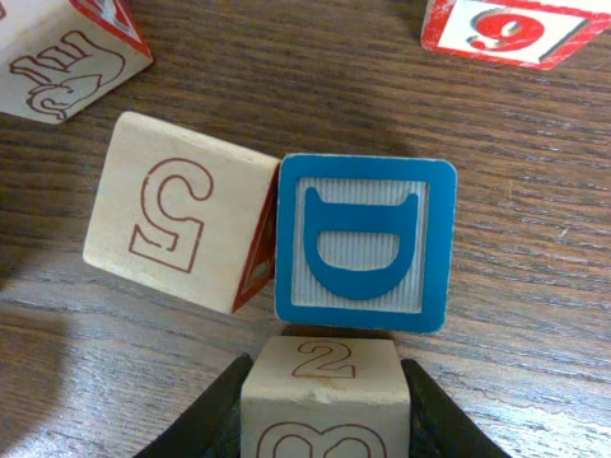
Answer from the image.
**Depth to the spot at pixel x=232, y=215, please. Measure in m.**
0.073

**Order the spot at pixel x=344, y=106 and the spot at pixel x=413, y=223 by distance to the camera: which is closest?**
spot at pixel x=413, y=223

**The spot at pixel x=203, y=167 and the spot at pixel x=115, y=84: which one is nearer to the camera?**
spot at pixel x=203, y=167

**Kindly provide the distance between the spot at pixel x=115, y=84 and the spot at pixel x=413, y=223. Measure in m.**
0.082

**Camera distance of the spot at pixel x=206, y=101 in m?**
0.104

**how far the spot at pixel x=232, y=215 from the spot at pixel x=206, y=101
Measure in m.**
0.044

